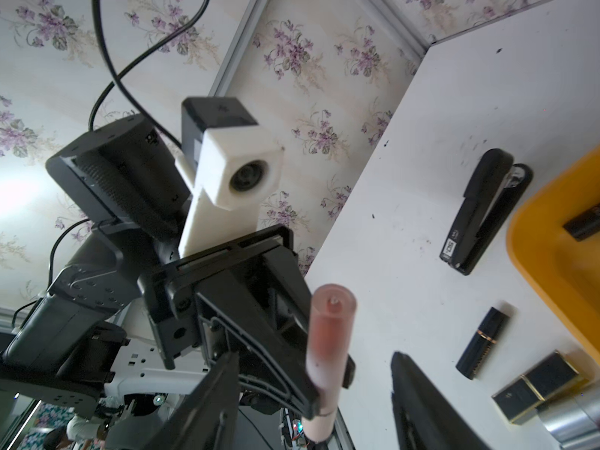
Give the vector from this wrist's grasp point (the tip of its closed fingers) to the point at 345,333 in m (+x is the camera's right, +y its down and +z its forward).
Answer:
(0.014, -0.010, 0.005)

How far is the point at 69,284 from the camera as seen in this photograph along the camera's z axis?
22.6 cm

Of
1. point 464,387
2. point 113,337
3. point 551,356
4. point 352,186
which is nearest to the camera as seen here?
point 551,356

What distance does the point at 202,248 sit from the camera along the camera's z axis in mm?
156

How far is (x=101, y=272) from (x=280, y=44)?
585 millimetres

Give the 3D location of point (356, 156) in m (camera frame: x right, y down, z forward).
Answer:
(0.164, -0.185, 0.721)

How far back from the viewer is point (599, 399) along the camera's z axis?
192 millimetres

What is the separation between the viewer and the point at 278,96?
0.63 meters

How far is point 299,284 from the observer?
0.16 meters

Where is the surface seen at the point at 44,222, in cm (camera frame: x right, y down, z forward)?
(-54.1, -0.6, 55.6)

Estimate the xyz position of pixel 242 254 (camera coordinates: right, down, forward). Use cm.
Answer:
(-3.5, 1.7, 15.6)

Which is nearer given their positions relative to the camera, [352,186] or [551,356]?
[551,356]

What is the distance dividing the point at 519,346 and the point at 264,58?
66.9cm

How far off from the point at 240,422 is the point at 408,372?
76.9 cm

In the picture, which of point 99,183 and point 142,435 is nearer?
point 99,183

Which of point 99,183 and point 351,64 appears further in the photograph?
point 351,64

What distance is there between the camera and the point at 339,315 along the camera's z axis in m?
0.10

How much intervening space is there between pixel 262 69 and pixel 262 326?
61.8 cm

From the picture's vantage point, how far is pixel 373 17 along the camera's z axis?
2.023ft

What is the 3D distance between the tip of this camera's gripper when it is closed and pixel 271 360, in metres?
0.03

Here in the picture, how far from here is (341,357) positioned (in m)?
0.11

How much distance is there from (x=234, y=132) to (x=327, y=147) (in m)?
0.61

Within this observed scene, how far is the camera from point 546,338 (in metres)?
0.24

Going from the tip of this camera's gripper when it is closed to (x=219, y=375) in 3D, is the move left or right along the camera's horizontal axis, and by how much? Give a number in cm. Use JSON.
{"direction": "left", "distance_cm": 3.0}

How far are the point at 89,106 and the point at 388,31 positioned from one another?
70.2cm

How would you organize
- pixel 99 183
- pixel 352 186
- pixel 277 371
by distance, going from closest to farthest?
pixel 277 371, pixel 99 183, pixel 352 186

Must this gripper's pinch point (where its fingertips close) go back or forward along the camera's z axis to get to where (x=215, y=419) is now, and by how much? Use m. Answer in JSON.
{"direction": "back", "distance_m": 0.017}
